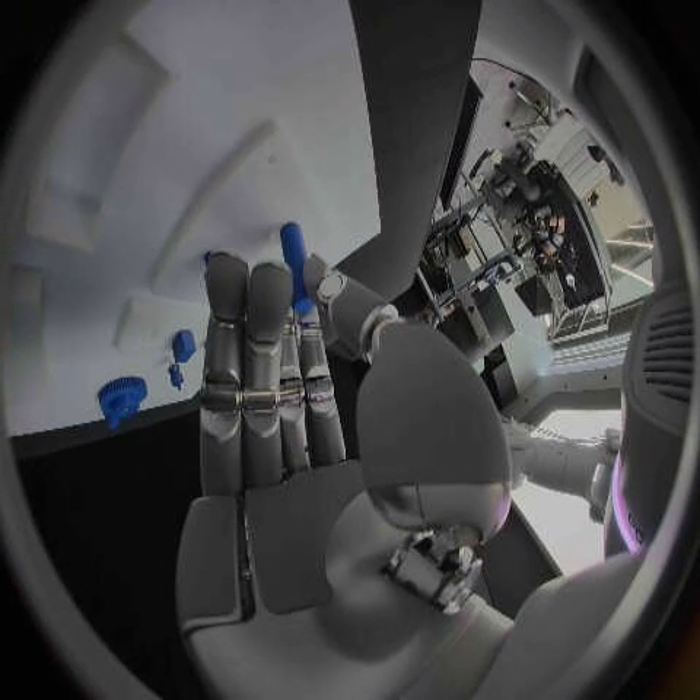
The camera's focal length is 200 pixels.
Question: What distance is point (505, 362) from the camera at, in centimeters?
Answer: 270cm.

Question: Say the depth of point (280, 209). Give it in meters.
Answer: 0.12m.

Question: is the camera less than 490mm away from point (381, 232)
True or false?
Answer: True.

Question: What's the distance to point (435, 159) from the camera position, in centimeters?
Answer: 15cm.

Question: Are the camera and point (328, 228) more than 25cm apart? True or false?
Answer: False.

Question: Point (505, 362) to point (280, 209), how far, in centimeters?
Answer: 383cm.

